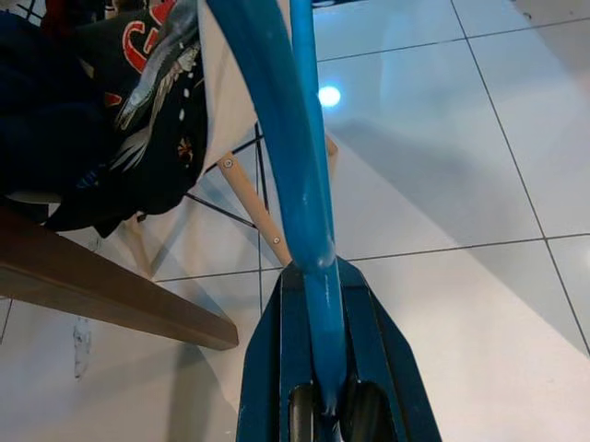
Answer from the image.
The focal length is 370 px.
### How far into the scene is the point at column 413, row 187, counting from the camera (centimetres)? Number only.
85.6

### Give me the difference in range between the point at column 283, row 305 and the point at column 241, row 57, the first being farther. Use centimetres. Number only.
2.6

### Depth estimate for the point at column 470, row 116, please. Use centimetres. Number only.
90.6

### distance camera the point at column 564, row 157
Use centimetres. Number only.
82.3

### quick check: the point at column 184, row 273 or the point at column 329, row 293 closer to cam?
point at column 329, row 293

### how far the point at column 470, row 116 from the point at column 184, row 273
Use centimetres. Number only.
78.2

